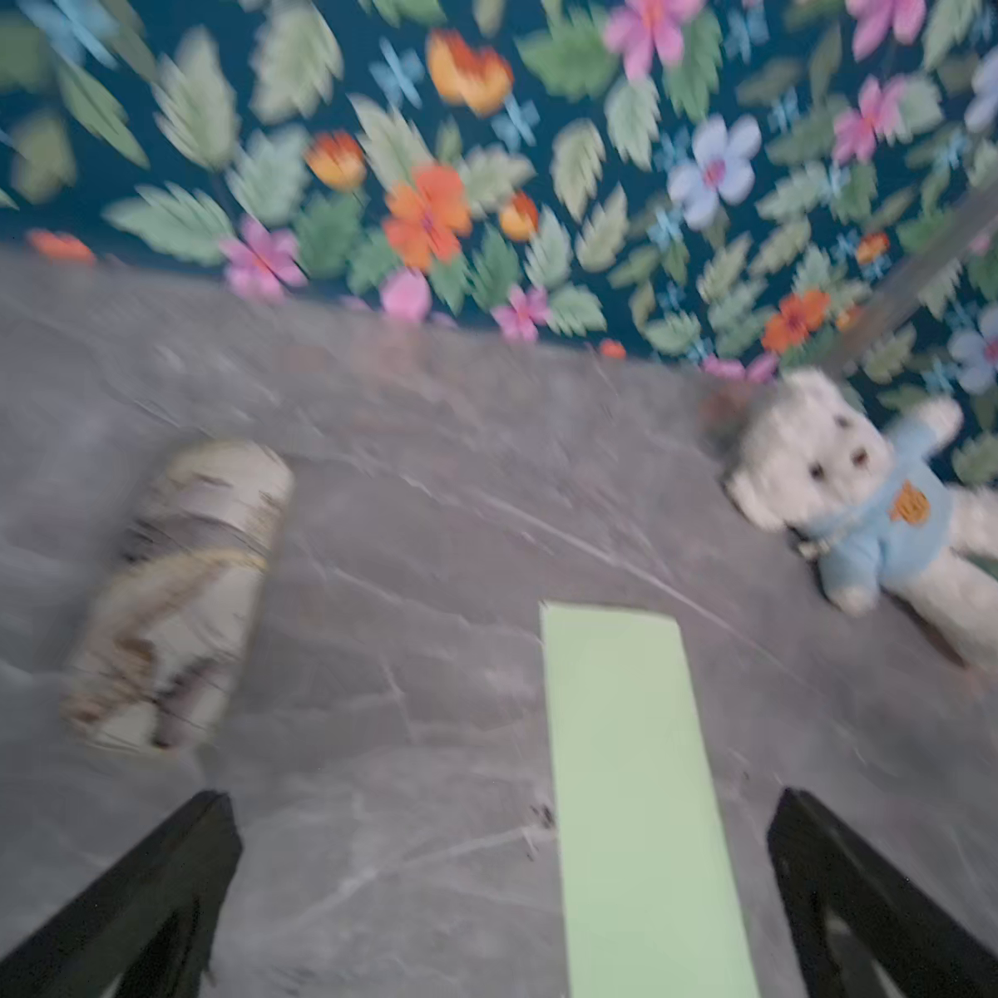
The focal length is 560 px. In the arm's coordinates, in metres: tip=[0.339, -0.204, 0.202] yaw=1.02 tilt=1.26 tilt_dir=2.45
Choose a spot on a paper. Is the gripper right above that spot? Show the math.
Paper: at (657, 941)
Spot straight below the gripper: (320, 961)
Offset right in the image: about 0.165 m
Offset up in the image: about 0.014 m
Image right, in the arm's axes = (cos(yaw), sin(yaw)) = (cos(1.02), sin(1.02)) = (0.523, 0.852)
Image up, in the arm's axes = (-sin(yaw), cos(yaw)) = (-0.852, 0.523)
Move = offset right * image right + offset up * image up = 0.165 * (0.523, 0.852) + 0.014 * (-0.852, 0.523) = (0.074, 0.148) m
Goal = tip + move = (0.339, -0.204) + (0.074, 0.148) = (0.413, -0.056) m
Distance to move = sqrt(0.074^2 + 0.148^2) = 0.165 m
Lined up (within 0.02 m)? 0.165 >= 0.02, so no
